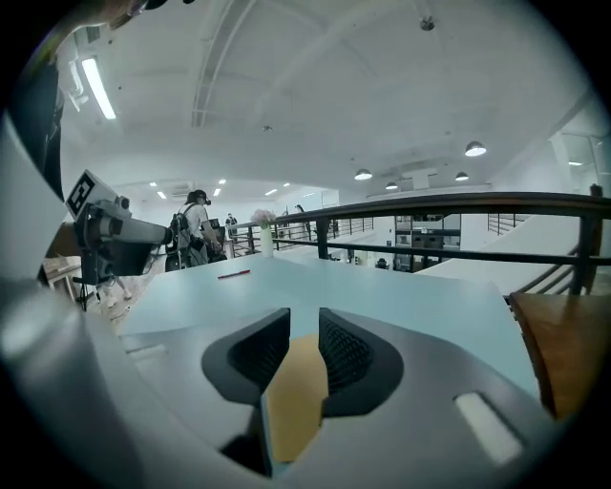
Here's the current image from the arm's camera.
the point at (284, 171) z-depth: 4.02 m.
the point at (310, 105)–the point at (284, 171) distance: 1.92 m.
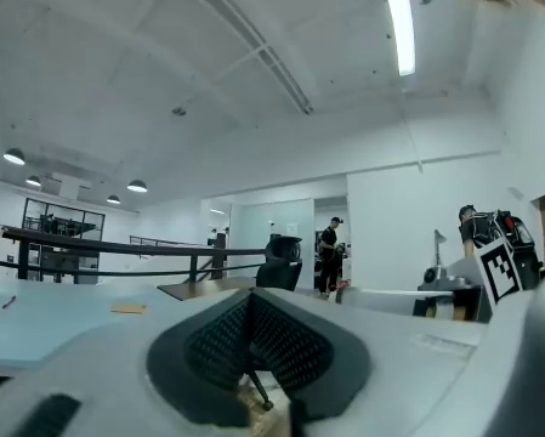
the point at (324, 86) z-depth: 2.53 m.
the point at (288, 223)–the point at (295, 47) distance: 4.24 m.
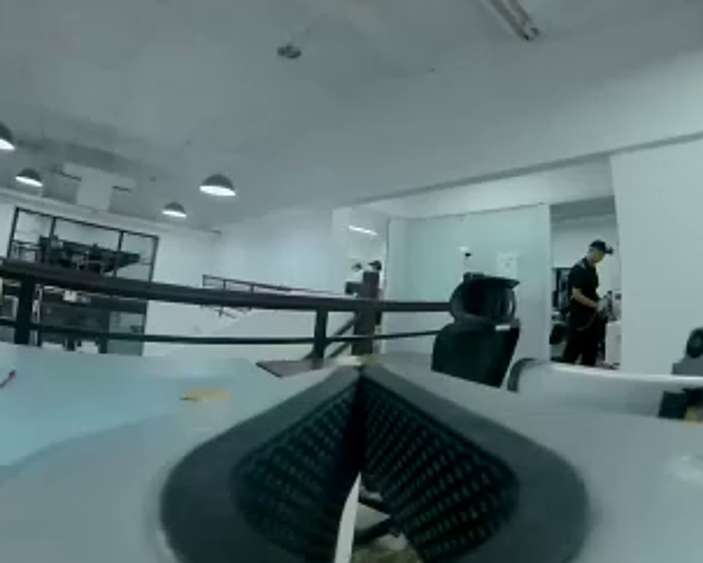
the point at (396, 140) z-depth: 3.83 m.
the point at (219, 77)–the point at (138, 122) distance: 2.19 m.
